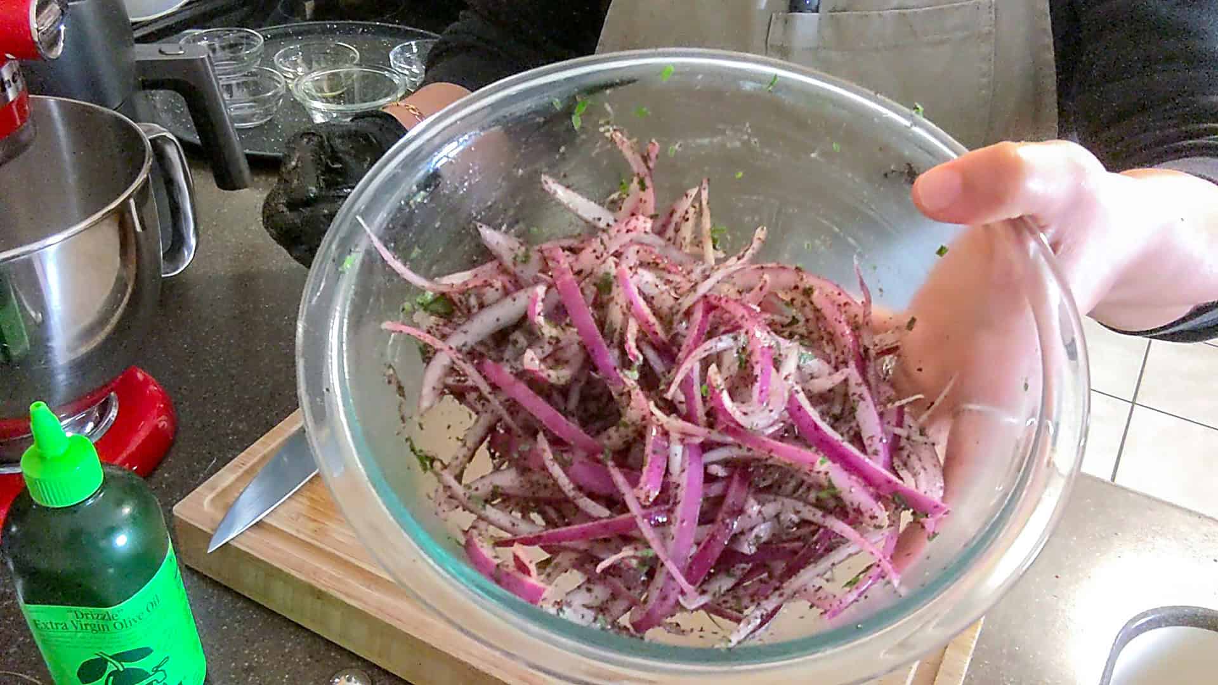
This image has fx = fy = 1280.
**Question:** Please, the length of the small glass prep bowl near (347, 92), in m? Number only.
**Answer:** 0.096

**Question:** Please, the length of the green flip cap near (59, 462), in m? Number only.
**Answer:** 0.046

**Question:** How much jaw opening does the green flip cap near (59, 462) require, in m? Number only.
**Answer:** 0.032

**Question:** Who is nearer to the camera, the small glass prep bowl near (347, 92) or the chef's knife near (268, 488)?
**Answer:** chef's knife

